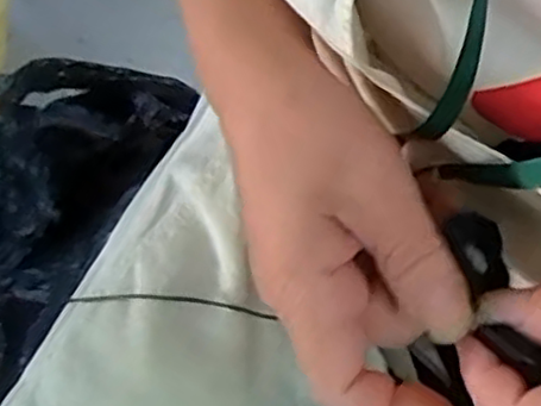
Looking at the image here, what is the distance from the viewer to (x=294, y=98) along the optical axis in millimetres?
263

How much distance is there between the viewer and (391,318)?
271mm

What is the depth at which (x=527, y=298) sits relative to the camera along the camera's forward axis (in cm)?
25.6

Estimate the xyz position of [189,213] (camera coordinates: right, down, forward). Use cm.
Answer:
(-3.6, 0.6, 37.9)

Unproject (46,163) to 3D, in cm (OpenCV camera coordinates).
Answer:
(-18.6, -3.1, 70.3)

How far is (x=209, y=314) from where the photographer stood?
1.129ft

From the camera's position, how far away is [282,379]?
35.6 cm

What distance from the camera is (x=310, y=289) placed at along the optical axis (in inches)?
9.92

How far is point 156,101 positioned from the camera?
0.76 m

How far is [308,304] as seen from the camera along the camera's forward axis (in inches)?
9.93

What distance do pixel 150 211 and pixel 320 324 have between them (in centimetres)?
16.9

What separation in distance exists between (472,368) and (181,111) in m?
0.57

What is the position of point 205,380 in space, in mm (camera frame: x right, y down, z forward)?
(-26, 74, 332)

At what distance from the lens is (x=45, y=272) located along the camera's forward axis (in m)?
0.63

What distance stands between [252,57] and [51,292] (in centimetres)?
39.8
